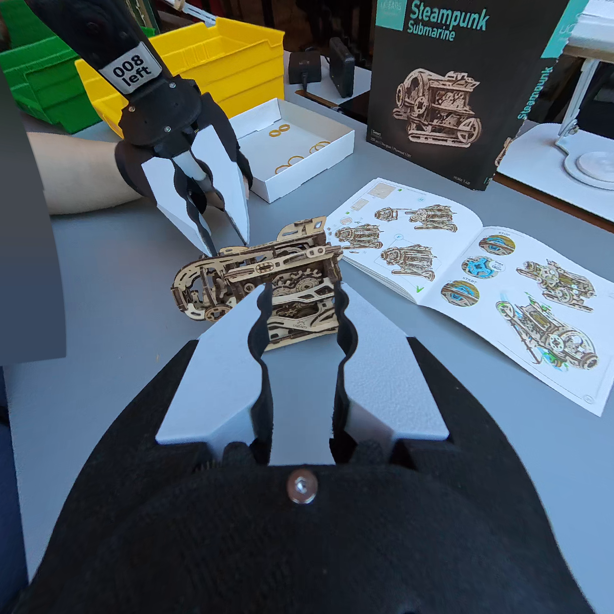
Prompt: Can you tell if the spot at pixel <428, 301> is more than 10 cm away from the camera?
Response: yes

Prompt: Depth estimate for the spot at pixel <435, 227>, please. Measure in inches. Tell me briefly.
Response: Seen from the camera, the spot at pixel <435, 227> lies at a depth of 11.4 in.

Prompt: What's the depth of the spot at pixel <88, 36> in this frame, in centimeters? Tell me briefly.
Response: The spot at pixel <88, 36> has a depth from the camera of 16.6 cm.

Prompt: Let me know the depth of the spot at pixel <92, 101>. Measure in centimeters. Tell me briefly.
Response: The spot at pixel <92, 101> lies at roughly 45.2 cm from the camera.

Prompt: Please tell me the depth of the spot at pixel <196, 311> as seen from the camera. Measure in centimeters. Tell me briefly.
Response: The depth of the spot at pixel <196, 311> is 19.9 cm.

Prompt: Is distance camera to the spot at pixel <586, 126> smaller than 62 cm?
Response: no

